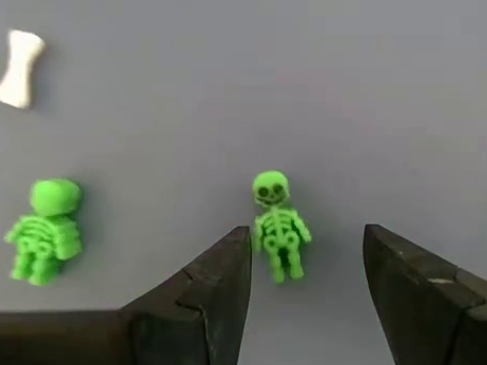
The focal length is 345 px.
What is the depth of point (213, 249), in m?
0.087
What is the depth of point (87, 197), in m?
0.117
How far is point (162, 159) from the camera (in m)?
0.116
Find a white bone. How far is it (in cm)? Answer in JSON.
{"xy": [18, 52], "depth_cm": 11.3}
